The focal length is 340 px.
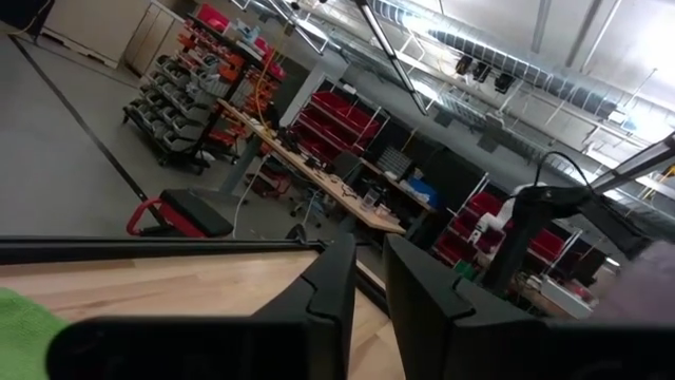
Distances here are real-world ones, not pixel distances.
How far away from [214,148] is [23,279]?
352.9 cm

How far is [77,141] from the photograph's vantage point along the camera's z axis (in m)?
2.47

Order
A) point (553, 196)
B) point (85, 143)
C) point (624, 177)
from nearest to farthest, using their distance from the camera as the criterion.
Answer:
point (553, 196)
point (85, 143)
point (624, 177)

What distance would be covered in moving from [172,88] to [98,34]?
159.9cm

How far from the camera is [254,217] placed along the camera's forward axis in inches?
126.39

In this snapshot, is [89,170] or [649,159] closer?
[89,170]

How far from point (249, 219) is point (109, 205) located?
1230 millimetres

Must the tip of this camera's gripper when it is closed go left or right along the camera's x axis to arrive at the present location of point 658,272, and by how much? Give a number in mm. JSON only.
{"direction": "right", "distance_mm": 431}

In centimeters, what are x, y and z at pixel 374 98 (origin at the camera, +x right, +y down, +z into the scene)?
(51.5, -137.8, 499.5)

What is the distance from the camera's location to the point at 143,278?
0.41 metres

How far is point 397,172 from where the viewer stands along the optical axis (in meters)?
4.68

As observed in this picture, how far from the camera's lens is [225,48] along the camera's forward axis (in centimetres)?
319.1

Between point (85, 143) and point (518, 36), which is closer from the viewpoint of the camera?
point (85, 143)

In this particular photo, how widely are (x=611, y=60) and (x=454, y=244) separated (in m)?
2.18

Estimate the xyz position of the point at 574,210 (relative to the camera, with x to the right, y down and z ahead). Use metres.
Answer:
(0.453, 0.034, 0.654)

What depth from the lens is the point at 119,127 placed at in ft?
10.36

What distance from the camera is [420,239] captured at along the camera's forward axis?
392.5 centimetres

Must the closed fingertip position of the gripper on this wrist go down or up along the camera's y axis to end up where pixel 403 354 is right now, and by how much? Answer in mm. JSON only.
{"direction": "down", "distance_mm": 21}

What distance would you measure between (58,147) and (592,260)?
14.743ft

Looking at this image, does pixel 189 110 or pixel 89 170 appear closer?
pixel 89 170

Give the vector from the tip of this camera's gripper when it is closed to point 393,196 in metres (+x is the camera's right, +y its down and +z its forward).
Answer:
(0.678, 0.029, 4.238)

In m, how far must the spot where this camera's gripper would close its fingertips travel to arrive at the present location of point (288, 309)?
0.05

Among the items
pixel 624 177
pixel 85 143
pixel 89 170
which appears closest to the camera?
pixel 89 170

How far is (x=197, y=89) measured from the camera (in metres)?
3.12

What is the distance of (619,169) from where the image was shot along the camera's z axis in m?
3.04

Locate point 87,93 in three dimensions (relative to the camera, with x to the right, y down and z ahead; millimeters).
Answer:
(-2527, -996, 3383)

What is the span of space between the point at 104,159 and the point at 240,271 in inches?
98.46
